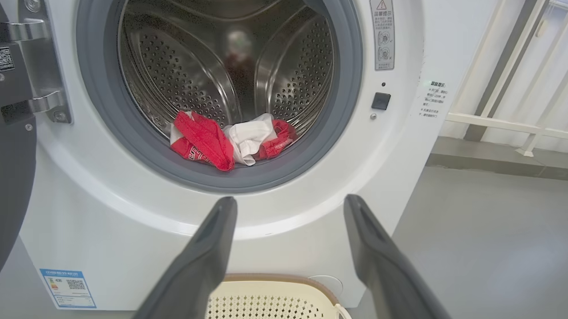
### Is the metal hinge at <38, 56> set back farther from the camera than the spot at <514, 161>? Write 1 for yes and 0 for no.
0

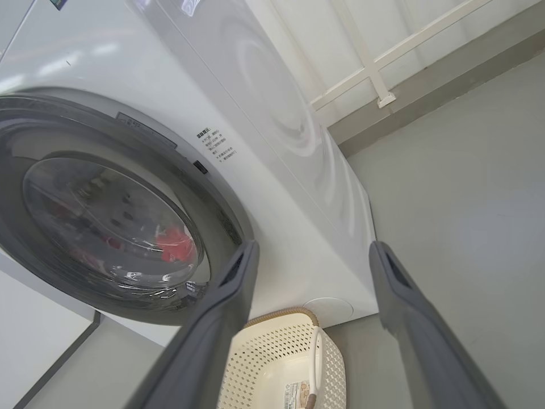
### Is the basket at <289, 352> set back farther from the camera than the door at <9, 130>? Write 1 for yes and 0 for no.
1

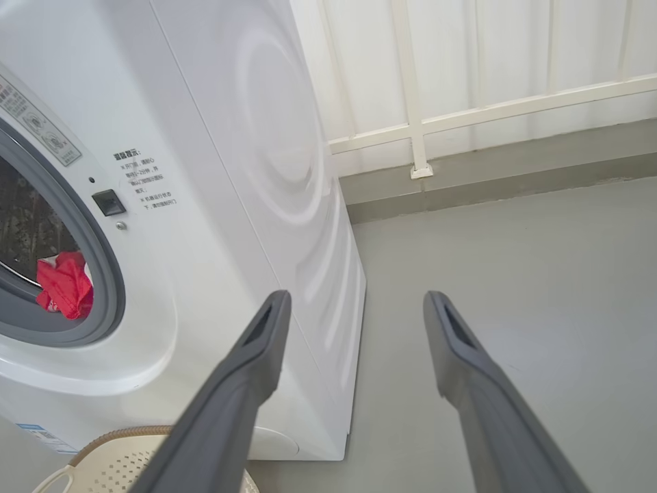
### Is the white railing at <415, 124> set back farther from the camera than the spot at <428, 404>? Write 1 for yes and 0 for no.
1

